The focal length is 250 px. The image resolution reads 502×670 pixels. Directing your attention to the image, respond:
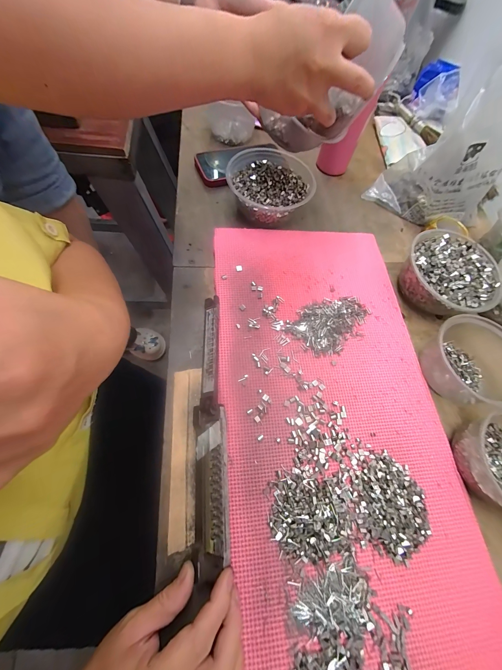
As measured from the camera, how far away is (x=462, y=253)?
363mm

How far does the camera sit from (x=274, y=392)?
292 mm

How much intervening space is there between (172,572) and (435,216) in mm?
621

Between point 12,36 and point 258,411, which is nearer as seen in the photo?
point 12,36

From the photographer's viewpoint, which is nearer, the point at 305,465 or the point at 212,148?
the point at 305,465

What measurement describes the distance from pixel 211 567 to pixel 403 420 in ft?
0.84

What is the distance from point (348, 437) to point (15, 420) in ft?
0.95

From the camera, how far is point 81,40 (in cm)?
15.3

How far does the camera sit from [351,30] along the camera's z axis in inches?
7.92

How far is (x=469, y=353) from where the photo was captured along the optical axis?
1.143 ft

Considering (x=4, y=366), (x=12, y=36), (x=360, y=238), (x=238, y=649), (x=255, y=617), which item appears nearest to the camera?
(x=4, y=366)

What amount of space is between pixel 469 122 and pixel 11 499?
0.63 meters

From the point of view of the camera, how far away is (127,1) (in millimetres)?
153

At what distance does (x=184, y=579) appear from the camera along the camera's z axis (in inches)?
8.25

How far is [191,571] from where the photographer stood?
0.21 meters

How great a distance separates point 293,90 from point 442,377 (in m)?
0.37

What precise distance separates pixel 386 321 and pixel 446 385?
0.11 m

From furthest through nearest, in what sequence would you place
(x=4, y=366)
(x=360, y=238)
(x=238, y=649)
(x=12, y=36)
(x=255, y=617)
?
(x=360, y=238)
(x=255, y=617)
(x=238, y=649)
(x=12, y=36)
(x=4, y=366)

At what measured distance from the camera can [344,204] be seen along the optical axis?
46.7 centimetres

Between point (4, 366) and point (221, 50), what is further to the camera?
point (221, 50)

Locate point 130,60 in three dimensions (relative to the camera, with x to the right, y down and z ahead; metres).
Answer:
(-0.084, -0.191, 0.171)

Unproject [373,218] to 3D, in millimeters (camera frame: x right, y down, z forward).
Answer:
(229, -217, 458)

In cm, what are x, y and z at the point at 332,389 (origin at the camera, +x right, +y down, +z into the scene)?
(10.1, 6.7, 30.4)
